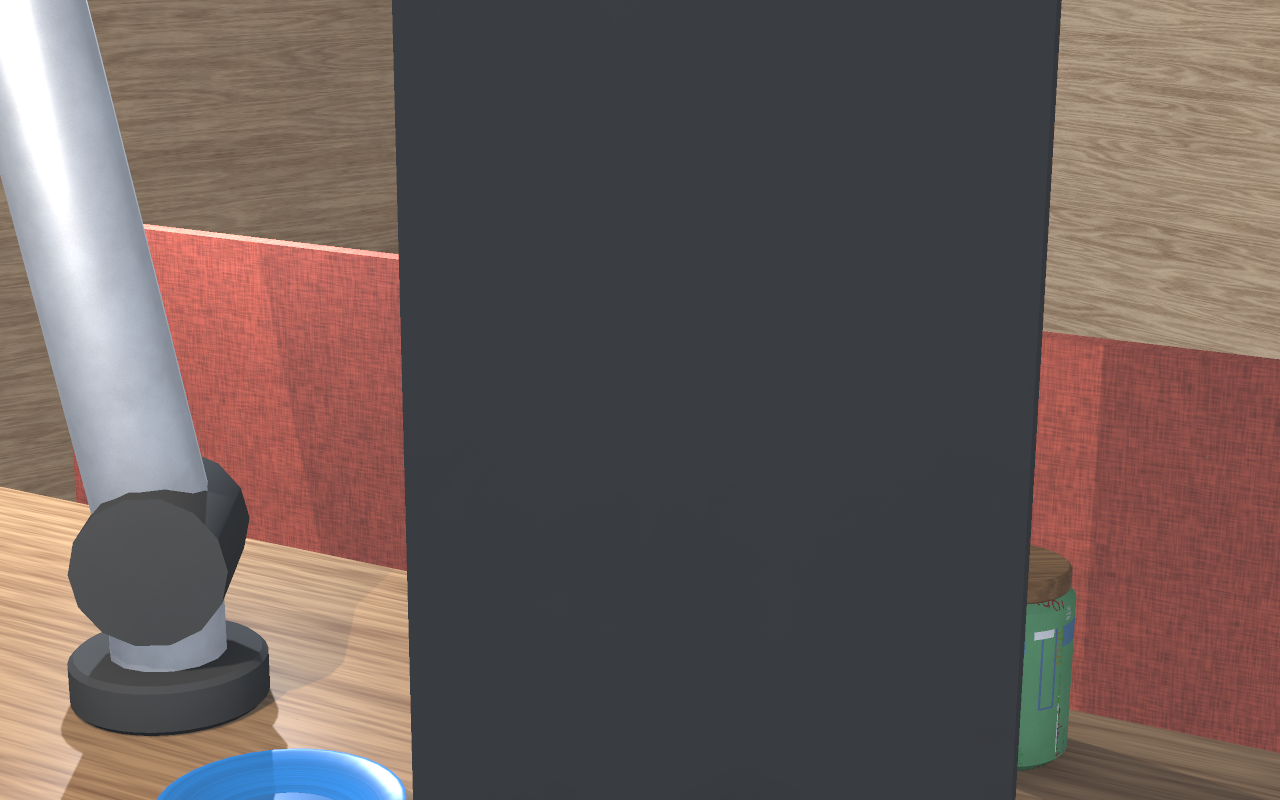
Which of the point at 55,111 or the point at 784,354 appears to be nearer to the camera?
the point at 784,354

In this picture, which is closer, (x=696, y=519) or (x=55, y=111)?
(x=696, y=519)

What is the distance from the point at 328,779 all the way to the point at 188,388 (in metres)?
0.807

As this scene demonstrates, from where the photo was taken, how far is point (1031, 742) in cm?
128.5

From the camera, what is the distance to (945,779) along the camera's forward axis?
946 millimetres

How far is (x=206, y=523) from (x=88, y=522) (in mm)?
74

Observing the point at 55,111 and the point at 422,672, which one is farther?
the point at 55,111

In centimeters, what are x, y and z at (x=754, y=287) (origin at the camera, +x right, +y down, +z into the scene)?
(5.0, -4.9, 88.7)

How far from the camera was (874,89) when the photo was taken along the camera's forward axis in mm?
864

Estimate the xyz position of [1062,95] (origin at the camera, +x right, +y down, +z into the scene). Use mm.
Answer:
(917, -661, 4419)

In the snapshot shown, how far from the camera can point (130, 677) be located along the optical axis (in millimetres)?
1346

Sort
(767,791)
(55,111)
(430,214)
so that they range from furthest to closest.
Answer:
(55,111) → (767,791) → (430,214)

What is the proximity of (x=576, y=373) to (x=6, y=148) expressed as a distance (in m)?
0.541

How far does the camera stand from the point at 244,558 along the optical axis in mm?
1678

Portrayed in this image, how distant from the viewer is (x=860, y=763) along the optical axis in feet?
3.099

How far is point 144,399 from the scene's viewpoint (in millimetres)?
1312

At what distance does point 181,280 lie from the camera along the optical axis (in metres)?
1.957

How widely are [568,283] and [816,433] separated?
0.129 meters

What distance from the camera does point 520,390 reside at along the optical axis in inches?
35.48

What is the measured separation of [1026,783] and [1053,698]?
2.20 inches

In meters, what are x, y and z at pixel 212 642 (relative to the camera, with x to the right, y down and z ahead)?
(-0.288, 0.163, 1.372)

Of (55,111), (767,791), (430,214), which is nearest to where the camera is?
(430,214)

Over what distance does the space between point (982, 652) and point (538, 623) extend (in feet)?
0.666
